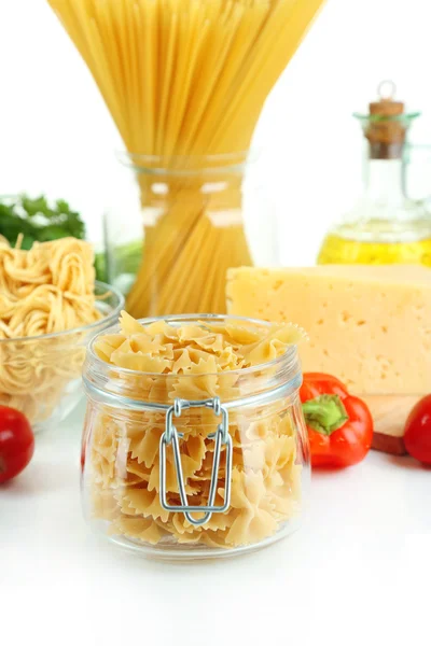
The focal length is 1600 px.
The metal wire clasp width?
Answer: 0.035 meters
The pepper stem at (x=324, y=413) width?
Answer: 0.027 meters
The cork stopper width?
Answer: 0.027 meters
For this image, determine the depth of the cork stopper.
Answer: 1.112 meters
